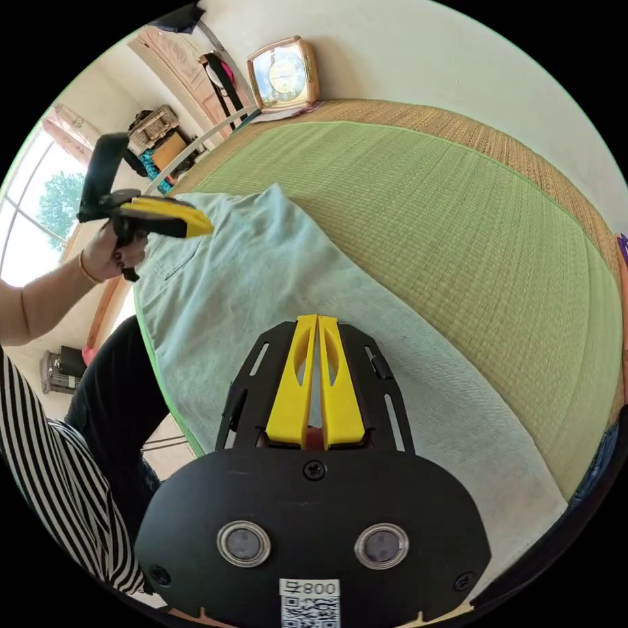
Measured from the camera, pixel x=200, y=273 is 268 mm away.
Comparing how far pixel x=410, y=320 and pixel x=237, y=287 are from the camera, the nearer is pixel x=410, y=320.
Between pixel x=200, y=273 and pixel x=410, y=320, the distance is 295 mm.
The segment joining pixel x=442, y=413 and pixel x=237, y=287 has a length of 254 mm.
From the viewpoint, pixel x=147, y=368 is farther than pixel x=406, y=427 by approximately 226 mm.
